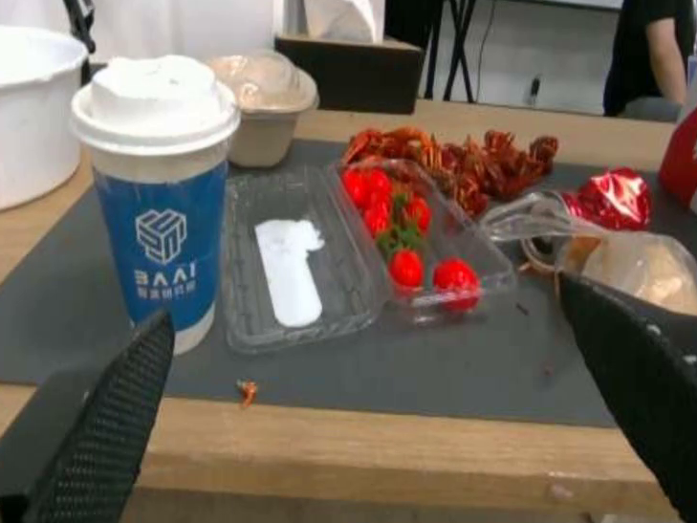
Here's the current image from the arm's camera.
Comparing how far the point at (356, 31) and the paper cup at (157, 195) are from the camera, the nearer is the paper cup at (157, 195).
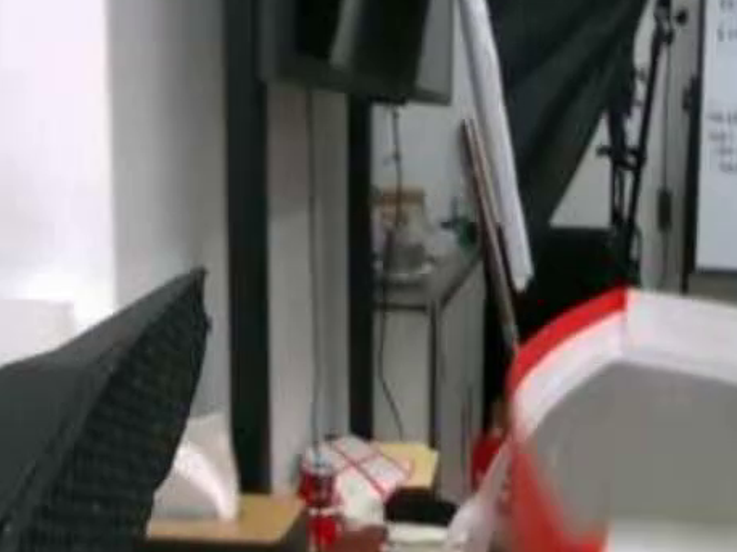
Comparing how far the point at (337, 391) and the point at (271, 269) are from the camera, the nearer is the point at (271, 269).
